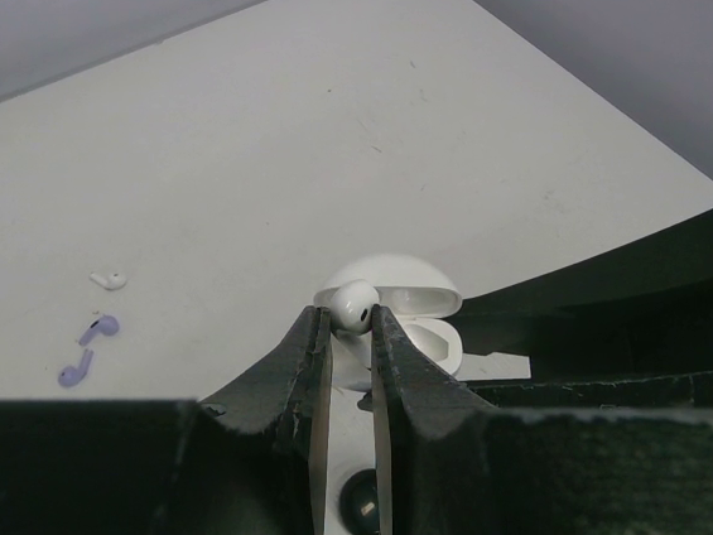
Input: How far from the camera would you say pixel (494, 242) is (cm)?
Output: about 49.3 centimetres
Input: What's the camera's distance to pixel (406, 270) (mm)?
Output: about 159 millimetres
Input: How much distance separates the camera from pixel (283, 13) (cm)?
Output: about 63.8 centimetres
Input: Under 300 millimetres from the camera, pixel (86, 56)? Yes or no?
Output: no
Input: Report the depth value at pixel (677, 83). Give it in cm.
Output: about 57.4 centimetres
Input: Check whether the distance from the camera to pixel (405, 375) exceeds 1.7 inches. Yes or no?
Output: yes
